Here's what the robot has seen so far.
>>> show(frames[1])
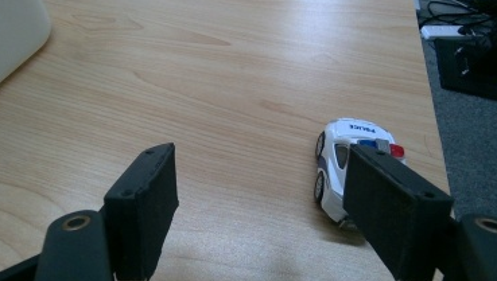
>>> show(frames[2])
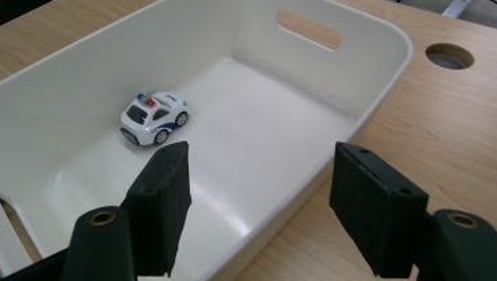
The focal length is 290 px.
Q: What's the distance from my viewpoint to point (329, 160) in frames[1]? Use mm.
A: 150
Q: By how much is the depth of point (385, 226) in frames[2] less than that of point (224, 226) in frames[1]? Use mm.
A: 73
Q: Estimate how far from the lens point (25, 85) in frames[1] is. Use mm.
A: 189
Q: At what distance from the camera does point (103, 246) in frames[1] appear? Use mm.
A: 58
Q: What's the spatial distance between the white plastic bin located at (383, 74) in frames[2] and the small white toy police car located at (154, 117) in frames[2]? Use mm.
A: 196
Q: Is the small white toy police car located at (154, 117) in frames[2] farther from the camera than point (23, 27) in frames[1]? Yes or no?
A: yes
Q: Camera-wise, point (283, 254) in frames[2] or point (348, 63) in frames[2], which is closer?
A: point (283, 254) in frames[2]
